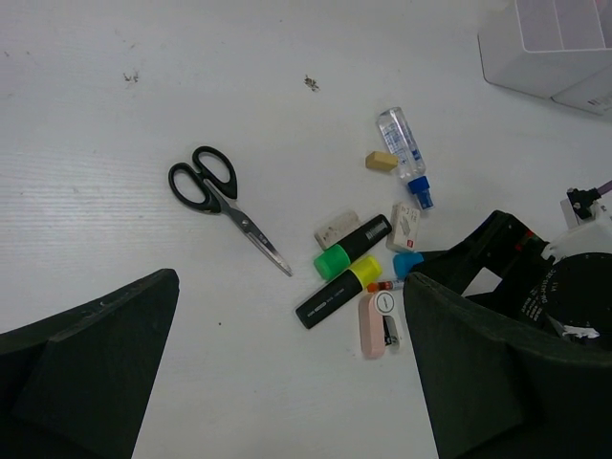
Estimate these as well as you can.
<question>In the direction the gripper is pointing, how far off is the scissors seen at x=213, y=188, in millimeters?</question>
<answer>about 187 millimeters</answer>
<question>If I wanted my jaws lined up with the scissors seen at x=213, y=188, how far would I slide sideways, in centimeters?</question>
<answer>left by 8.3 centimeters</answer>
